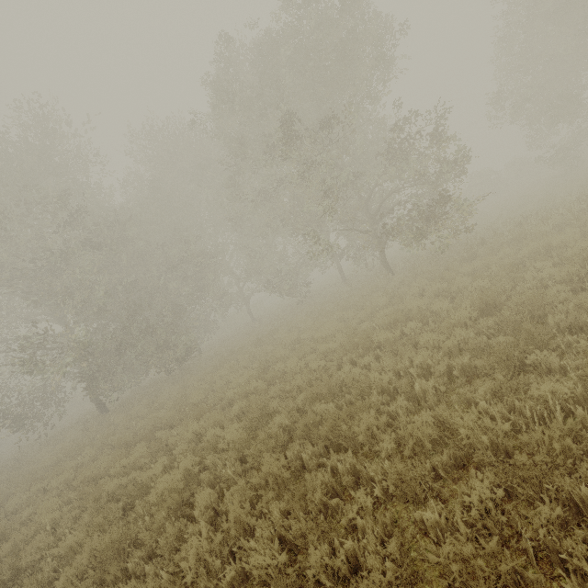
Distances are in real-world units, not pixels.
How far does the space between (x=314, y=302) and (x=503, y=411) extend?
16.8 metres

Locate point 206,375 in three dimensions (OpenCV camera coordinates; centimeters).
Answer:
(-420, 389, 1406)

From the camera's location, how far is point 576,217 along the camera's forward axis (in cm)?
928

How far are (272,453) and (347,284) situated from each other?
1486 cm

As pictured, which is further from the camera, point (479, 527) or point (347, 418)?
point (347, 418)

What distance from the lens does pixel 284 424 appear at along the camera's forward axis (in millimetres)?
6430

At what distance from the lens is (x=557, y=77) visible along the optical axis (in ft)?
58.7

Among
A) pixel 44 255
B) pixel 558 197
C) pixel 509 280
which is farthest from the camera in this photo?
pixel 558 197

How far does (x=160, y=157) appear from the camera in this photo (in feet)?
75.5

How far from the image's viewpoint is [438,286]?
9680 mm

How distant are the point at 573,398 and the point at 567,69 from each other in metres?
26.1

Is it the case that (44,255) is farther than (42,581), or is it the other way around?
(44,255)

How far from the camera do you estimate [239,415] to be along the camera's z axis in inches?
349

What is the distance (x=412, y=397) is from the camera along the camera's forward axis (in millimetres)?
5477

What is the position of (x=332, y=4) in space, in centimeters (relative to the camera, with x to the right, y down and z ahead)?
(167, -1269, 1288)

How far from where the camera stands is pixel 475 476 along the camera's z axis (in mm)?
3338

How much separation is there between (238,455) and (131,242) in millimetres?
16024

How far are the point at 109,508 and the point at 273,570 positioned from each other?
4726mm

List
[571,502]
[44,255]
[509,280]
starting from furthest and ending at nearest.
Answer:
[44,255]
[509,280]
[571,502]

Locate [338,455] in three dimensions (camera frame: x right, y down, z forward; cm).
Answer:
(72, 259, 473)

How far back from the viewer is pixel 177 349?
17.9 metres

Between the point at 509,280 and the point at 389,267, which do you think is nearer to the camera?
the point at 509,280

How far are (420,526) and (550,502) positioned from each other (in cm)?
128
